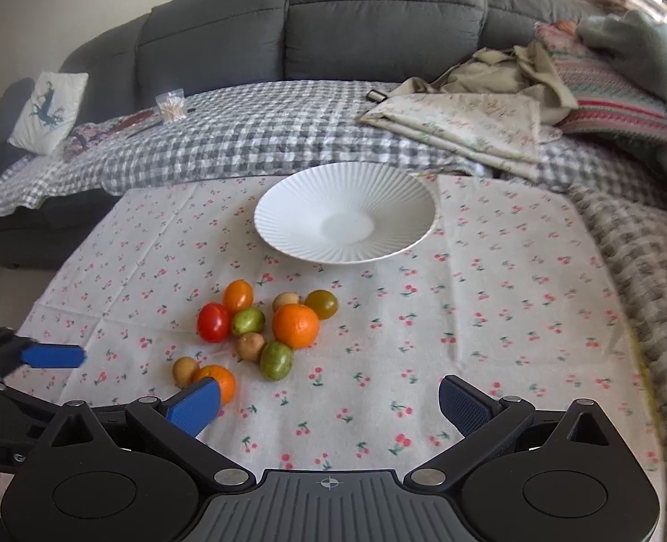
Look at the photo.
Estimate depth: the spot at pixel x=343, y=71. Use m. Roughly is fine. 0.84
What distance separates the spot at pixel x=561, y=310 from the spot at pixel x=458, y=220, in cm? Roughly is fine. 18
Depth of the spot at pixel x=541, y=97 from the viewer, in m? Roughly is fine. 0.50
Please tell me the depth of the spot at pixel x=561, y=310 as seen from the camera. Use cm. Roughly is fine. 29
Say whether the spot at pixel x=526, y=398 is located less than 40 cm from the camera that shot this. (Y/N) Y
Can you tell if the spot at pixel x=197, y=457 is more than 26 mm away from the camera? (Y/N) Y
